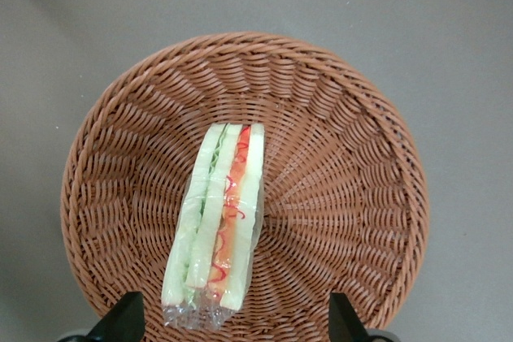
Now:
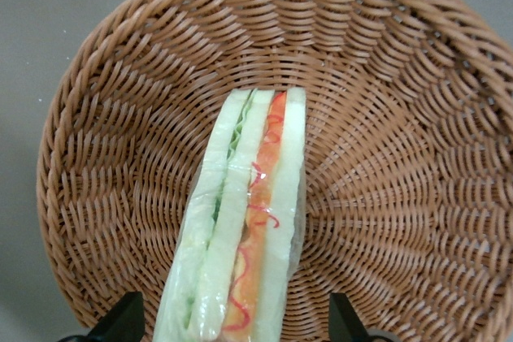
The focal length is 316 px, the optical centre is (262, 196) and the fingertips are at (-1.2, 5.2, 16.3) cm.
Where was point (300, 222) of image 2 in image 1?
[259, 215]
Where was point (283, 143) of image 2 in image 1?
[248, 162]
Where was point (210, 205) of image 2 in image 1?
[198, 204]
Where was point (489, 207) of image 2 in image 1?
[392, 207]
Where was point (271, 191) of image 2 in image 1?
[239, 194]
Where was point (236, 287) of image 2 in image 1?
[217, 255]
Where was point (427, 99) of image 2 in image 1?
[348, 132]
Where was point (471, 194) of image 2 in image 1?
[381, 198]
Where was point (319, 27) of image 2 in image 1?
[273, 82]
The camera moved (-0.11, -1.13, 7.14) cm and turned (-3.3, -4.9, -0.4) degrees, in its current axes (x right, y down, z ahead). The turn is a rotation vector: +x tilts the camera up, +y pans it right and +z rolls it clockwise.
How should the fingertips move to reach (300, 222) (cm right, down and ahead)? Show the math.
In image 1: (259, 215)
Lens distortion: small
Without the rotation = (259, 215) rotated by (3.3, 4.9, 0.4) degrees = (286, 197)
Shift in y = 197 - 222 = -25 px
Pixels from centre = 197 - 196 = 1 px
Depth = (focal length · move down - pixels from centre · move ahead) / shift = (316 · (-1.13) - 1 · 7.14) / (-25) = (-357.08 - 7.14) / (-25) = -364.22 / (-25) = 14.6 cm
Right of the camera = (x - centre x) · depth / focal length = (300 - 262) · 14.6 / 316 = 1.8 cm
Down from the camera = (y - centre y) · depth / focal length = (222 - 196) · 14.6 / 316 = 1.2 cm
Offset = (right, down, depth) - fingertips = (1.8, 1.2, 14.6) - (-1.2, 5.2, 16.3) = (3.0, -4.0, -1.7) cm
Is that point where the fingertips would close? no
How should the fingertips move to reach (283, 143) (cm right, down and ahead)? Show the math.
In image 1: (248, 162)
Lens distortion: small
Without the rotation = (248, 162) rotated by (3.3, 4.9, 0.4) degrees = (275, 143)
Shift in x = 275 - 283 = -8 px, too small to triangulate
Depth by eye ≈ 16.2 cm
Right of the camera = (x - centre x) · depth / focal length = (283 - 262) · 16.2 / 316 = 1.1 cm
Down from the camera = (y - centre y) · depth / focal length = (143 - 196) · 16.2 / 316 = -2.7 cm
Offset = (right, down, depth) - fingertips = (1.1, -2.7, 16.2) - (-1.2, 5.2, 16.3) = (2.3, -7.9, -0.1) cm
Is that point where the fingertips would close? no
